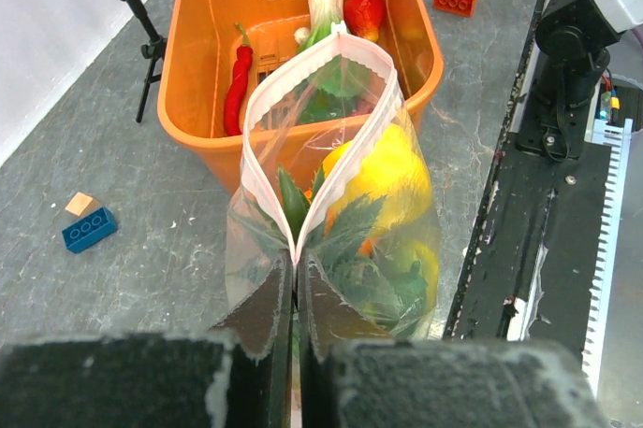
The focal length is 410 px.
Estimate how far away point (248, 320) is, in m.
0.083
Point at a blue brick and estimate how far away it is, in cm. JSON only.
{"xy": [83, 234], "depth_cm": 52.7}
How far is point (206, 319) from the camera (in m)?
0.458
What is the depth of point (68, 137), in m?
0.649
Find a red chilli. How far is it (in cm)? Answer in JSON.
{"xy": [235, 96], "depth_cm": 56.7}
